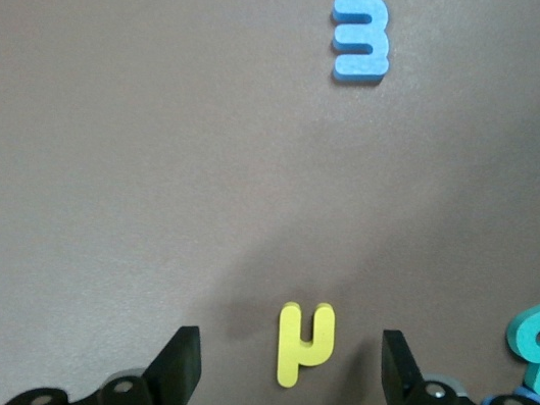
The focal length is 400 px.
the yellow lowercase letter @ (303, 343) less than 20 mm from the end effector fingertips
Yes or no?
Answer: yes
